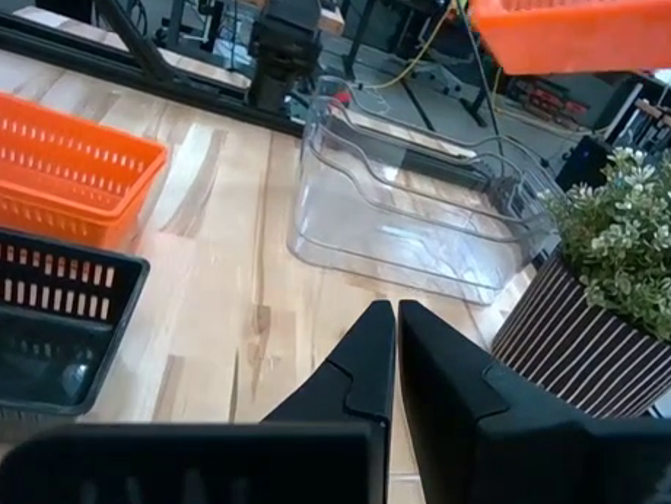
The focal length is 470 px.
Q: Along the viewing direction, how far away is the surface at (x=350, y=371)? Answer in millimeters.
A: 71 mm.
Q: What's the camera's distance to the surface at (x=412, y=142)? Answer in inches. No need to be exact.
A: 28 in.
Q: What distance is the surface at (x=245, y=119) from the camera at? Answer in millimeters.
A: 616 mm.
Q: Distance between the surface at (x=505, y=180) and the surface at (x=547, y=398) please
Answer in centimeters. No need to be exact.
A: 59 cm.
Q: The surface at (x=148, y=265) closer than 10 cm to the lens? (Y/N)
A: N.
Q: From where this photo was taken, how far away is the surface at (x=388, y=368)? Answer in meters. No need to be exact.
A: 0.07 m.
